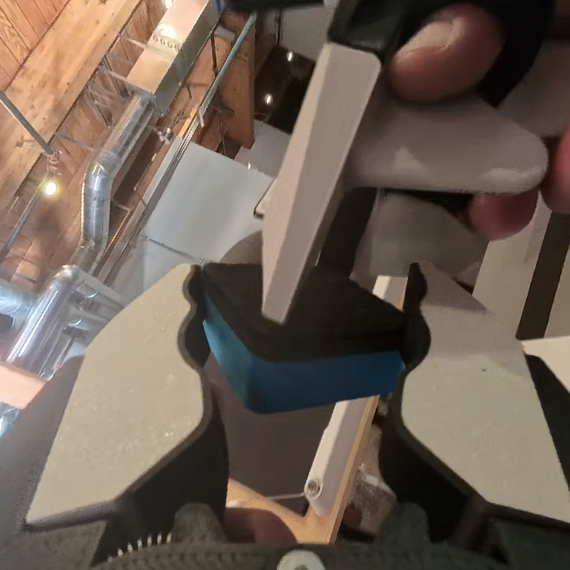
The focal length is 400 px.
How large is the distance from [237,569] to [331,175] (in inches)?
2.91

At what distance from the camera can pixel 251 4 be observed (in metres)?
0.183

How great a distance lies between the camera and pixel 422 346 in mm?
92

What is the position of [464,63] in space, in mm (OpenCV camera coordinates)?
(41, -49, 89)

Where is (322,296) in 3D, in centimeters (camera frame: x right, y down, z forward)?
(1.1, 0.4, 11.4)

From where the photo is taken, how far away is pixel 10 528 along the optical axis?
0.058 m

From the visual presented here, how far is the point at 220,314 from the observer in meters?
0.101

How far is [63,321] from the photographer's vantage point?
309.3 cm

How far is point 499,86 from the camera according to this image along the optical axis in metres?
0.099

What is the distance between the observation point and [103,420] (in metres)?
0.074

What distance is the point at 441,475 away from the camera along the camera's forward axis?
6.2 cm

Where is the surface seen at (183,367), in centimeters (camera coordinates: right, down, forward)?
(-2.1, 1.8, 8.5)

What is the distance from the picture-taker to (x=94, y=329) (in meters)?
3.663
